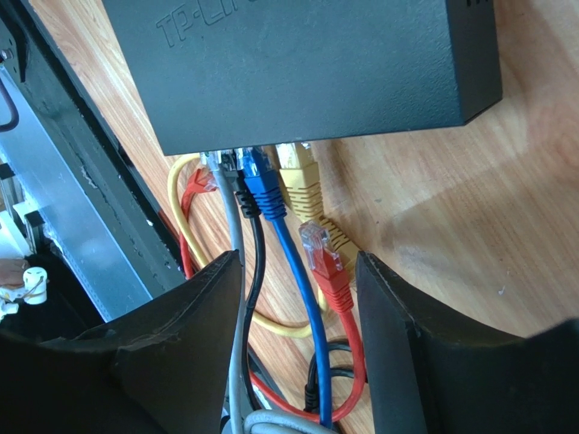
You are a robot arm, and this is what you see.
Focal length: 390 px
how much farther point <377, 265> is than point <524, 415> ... 0.080 metres
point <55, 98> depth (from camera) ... 0.376 metres
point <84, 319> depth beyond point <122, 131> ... 0.552 metres
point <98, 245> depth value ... 0.519 metres
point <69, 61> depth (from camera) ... 0.316 metres
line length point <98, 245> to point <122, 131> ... 0.273 metres
